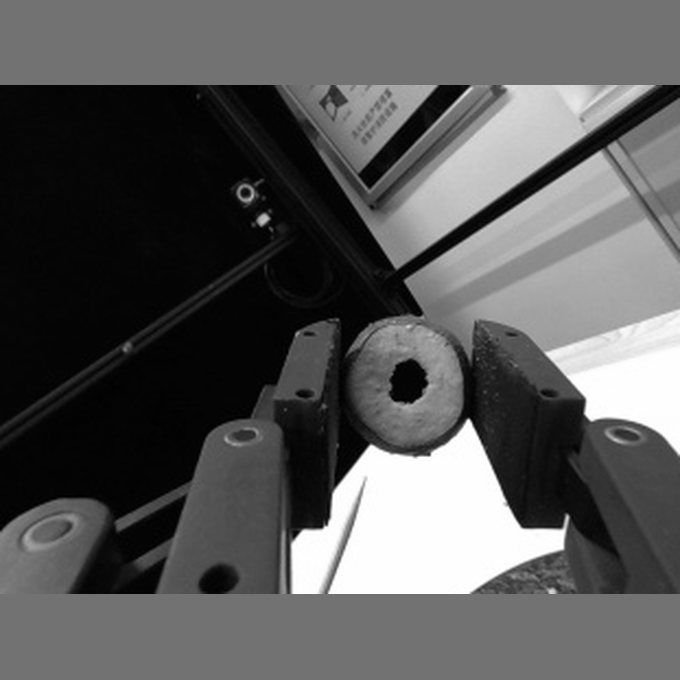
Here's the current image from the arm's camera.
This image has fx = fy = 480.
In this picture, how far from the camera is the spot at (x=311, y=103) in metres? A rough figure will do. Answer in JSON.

{"answer_m": 1.9}

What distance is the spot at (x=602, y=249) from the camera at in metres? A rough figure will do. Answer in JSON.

{"answer_m": 1.5}

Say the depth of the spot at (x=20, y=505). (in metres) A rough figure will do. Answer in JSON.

{"answer_m": 1.2}

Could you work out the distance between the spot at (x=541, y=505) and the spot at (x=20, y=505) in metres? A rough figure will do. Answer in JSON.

{"answer_m": 1.4}

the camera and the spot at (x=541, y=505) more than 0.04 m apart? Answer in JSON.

{"answer": true}

